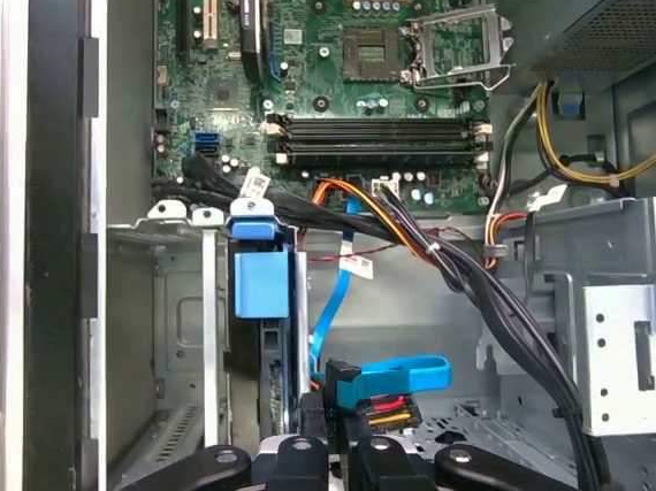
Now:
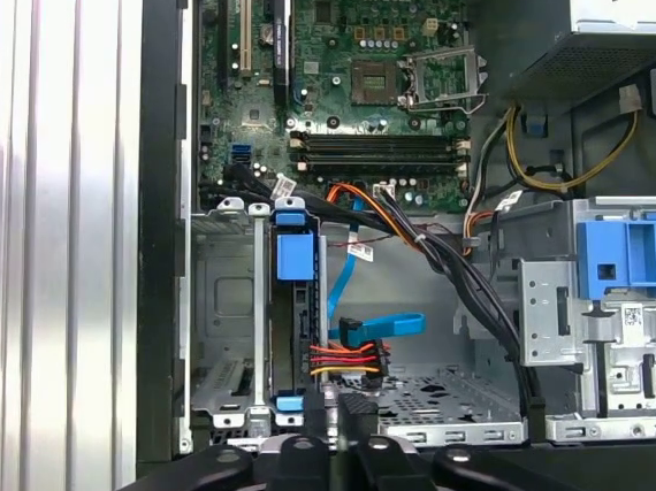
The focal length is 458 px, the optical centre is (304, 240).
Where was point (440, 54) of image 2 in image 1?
[452, 17]
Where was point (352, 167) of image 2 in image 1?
[345, 158]
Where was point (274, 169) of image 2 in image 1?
[248, 163]
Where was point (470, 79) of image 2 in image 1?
[490, 48]
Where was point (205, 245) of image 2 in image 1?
[164, 258]
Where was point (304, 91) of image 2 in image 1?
[284, 65]
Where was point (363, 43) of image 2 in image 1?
[356, 5]
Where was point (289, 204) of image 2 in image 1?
[251, 209]
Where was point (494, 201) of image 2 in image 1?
[520, 199]
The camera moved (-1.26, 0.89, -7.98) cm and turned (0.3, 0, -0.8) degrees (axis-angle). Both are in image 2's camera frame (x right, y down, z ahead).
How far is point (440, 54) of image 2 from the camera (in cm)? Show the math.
Same point in image 1: (452, 17)
Lens distortion: small
With the camera's turn undone = (452, 17) rotated by (-0.3, 0, 0.8) degrees = (455, 22)
Parallax in y = 22 − 54 = -32 px
Pixels from centre = 22 − 240 = -218 px
Depth = (focal length × move down − pixels from centre × move ahead) ÷ parallax = (458 × 0.89 − (-218) × (-7.98)) ÷ (-32) = (407.62 − 1739.64) ÷ (-32) = -1332.02 ÷ (-32) = 41.6 cm
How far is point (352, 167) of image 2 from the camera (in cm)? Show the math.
Same point in image 1: (345, 158)
Lens distortion: small
With the camera's turn undone = (345, 158) rotated by (-0.3, 0, 0.8) degrees = (346, 161)
Parallax in x = 346 − 352 = -6 px, too small to triangulate
Depth ≈ 39.1 cm
